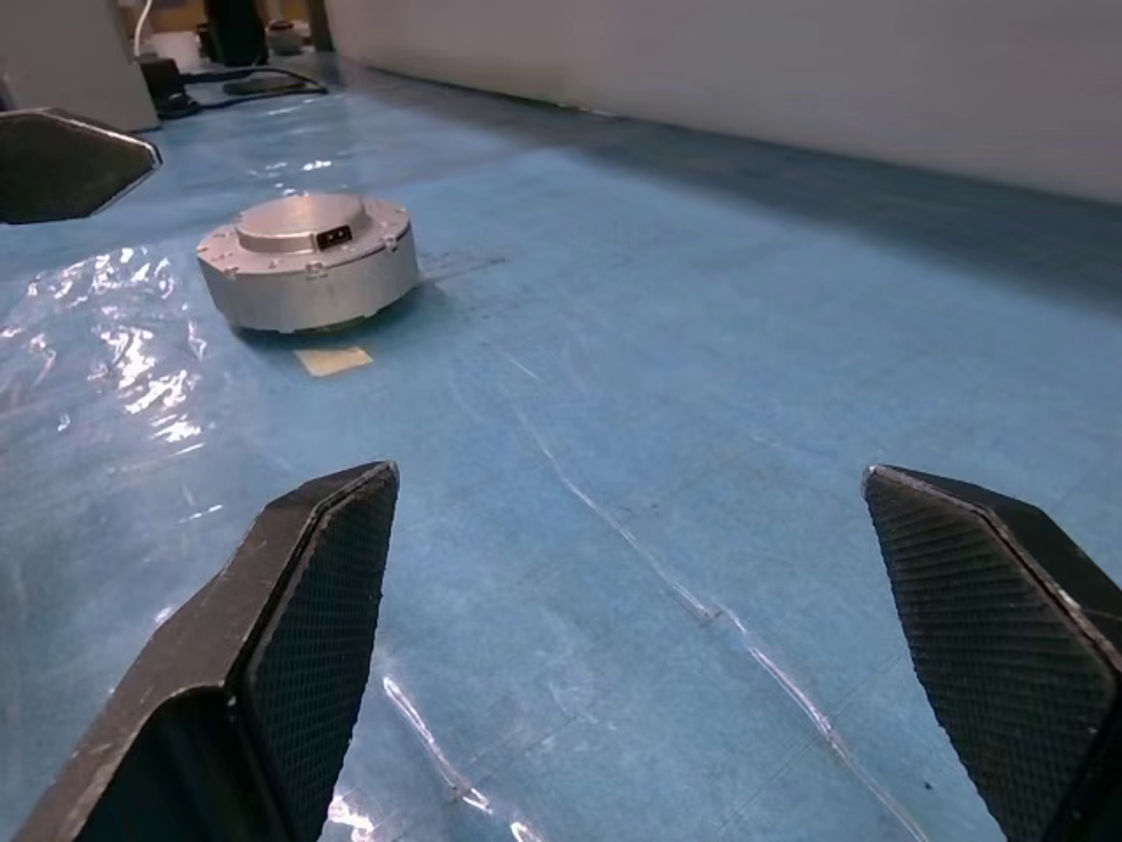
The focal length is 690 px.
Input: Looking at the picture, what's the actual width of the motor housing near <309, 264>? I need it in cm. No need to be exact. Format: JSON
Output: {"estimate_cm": 9}
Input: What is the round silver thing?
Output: It is a round metal housing with a raised centre and a small dark connector.
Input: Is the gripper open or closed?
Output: It is open.
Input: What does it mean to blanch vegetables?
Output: Boil briefly, then chill in ice water.
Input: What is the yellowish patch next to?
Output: The yellowish patch is on the blue surface, next to the round metal part.
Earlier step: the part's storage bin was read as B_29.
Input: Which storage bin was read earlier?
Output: The storage bin was read as B_29.
